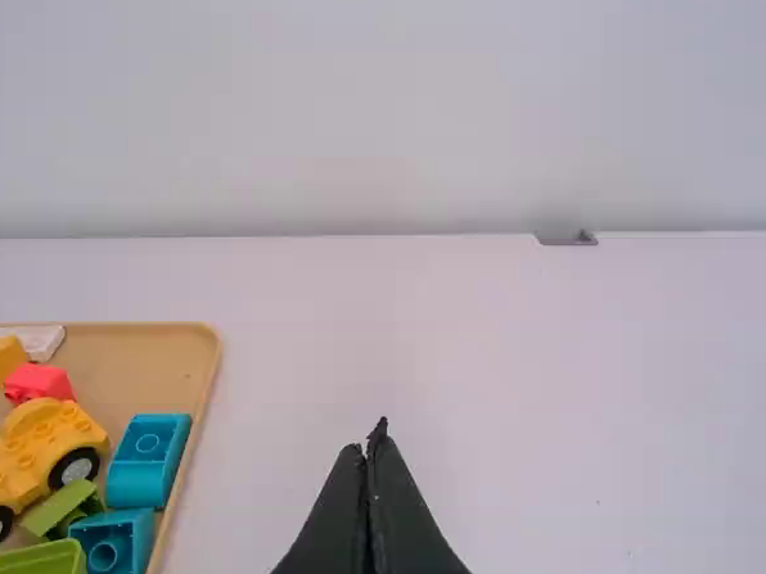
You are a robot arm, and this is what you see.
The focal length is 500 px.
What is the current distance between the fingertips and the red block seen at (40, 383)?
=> 31.4 cm.
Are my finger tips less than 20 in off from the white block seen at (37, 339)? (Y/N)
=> Y.
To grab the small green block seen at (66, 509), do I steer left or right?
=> Left.
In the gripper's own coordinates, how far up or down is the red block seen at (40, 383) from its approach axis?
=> Down by 12.8 cm.
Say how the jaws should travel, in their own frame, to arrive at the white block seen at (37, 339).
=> Left by 25.8 cm, down by 13.8 cm, forward by 26.1 cm.
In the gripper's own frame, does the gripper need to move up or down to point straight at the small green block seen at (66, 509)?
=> Down.
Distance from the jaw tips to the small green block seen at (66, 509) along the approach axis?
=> 10.6 cm.
